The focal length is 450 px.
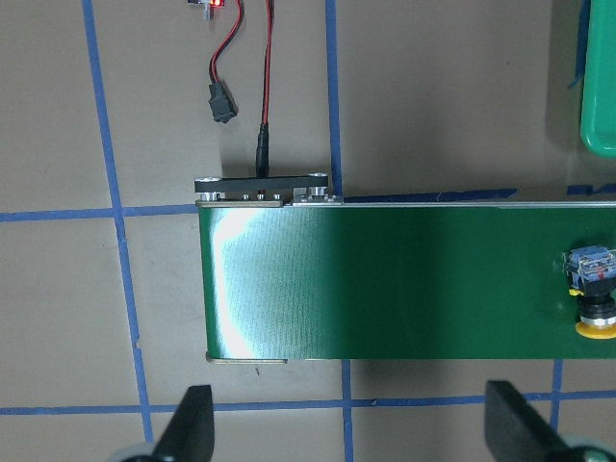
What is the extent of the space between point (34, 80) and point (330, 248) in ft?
1.16

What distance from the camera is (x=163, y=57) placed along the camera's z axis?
450 mm

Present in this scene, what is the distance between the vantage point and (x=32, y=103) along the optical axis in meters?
0.46

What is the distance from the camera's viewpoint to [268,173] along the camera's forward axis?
468 millimetres

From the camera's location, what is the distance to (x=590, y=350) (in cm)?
42.2

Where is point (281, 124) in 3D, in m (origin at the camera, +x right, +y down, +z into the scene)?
(-0.030, -0.112, 0.460)

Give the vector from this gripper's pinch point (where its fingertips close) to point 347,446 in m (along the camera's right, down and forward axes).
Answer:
(0.032, 0.199, 0.376)

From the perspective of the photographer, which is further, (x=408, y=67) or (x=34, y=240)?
(x=34, y=240)

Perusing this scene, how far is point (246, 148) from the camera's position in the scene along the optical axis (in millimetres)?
466

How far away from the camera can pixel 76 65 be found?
0.46m

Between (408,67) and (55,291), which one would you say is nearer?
(408,67)

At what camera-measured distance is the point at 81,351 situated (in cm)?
52.2

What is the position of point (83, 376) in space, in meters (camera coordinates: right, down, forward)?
(-0.270, 0.171, 0.529)

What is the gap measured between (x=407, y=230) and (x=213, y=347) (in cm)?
21.8

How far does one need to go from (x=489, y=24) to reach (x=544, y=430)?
0.42 m

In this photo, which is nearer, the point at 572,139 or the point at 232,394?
the point at 572,139

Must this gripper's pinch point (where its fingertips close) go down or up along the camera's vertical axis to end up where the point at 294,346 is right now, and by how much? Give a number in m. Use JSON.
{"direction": "down", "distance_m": 0.052}

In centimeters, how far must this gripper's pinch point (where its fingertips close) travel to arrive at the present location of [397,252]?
26.1

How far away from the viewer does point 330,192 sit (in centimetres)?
47.1

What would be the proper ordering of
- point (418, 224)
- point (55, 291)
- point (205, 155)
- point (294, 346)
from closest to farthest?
point (418, 224)
point (294, 346)
point (205, 155)
point (55, 291)

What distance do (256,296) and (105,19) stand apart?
0.32 meters

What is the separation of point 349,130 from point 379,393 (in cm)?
30.1

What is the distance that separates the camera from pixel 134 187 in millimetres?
479

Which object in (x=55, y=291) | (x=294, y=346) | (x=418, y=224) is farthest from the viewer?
(x=55, y=291)

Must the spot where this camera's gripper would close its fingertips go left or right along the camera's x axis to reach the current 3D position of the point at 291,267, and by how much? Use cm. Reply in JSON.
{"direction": "left", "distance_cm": 3.1}

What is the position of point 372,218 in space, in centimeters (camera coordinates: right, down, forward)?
(5.6, -1.3, 40.4)

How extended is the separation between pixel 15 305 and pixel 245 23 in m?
0.41
